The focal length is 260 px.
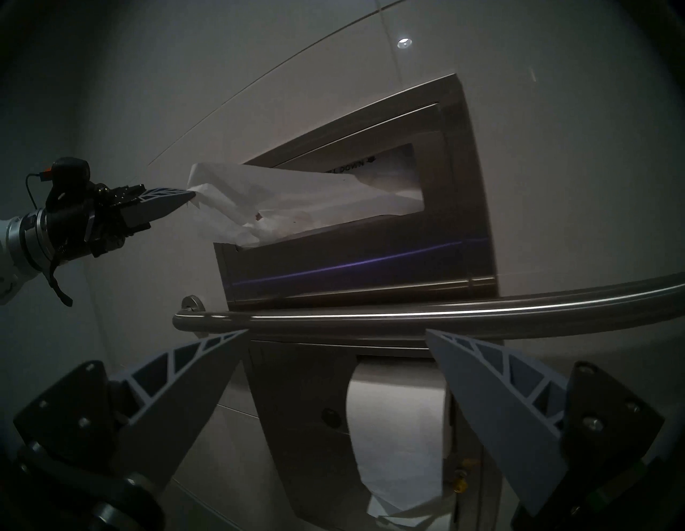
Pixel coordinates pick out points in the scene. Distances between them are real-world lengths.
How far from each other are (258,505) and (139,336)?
0.635 meters

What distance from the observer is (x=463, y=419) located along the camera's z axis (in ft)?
0.945

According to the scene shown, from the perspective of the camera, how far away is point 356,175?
0.325 m

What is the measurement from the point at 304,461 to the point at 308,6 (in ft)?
2.479

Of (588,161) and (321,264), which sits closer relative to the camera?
(588,161)

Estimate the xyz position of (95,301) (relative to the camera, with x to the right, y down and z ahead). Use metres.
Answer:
(-1.099, 0.171, 1.006)

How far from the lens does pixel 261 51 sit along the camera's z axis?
35.8cm

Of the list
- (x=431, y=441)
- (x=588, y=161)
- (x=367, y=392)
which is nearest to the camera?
(x=588, y=161)

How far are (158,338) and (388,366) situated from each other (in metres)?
0.694

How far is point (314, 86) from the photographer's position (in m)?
0.327

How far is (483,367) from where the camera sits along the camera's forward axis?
7.1 centimetres

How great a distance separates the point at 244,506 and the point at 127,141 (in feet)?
3.694

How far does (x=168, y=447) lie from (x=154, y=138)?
69.9 cm

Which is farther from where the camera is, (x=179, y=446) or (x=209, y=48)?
(x=209, y=48)

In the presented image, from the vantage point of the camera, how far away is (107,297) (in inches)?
34.95

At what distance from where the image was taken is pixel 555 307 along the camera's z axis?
0.618 ft

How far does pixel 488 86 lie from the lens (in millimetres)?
234

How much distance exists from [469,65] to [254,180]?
0.893 feet

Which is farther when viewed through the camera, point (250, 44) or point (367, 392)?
point (250, 44)

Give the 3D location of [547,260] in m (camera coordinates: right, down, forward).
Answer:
(0.211, -0.003, 0.238)

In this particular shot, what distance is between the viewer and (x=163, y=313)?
2.107 feet

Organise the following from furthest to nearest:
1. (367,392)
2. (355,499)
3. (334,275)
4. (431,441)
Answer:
(355,499), (334,275), (367,392), (431,441)

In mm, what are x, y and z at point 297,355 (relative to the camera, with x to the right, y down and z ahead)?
(-65, 147, 410)
